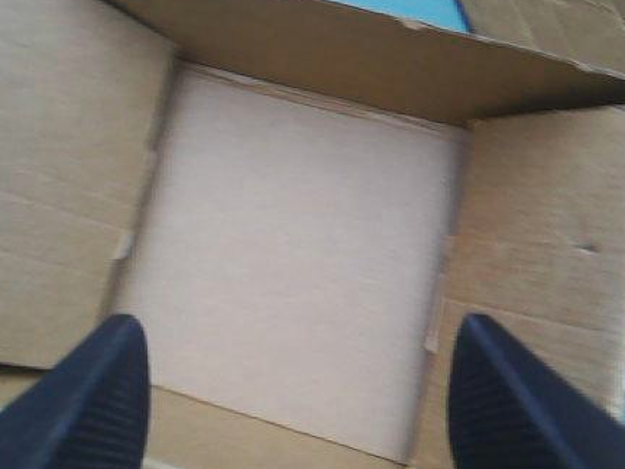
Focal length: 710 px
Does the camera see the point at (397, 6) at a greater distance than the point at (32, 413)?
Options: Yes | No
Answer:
Yes
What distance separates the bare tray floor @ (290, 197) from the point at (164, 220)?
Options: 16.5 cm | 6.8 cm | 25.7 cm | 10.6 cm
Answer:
6.8 cm
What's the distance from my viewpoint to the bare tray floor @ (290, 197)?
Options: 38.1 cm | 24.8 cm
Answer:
38.1 cm
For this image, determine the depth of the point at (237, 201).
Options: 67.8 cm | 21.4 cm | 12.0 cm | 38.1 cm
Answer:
38.1 cm
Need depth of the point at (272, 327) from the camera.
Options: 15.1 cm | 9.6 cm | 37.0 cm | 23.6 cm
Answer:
37.0 cm
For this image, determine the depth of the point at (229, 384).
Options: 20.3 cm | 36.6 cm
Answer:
36.6 cm
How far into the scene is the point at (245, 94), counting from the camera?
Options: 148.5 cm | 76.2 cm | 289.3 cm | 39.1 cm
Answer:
39.1 cm
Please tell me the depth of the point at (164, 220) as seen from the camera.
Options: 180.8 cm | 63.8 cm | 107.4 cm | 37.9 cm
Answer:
37.9 cm
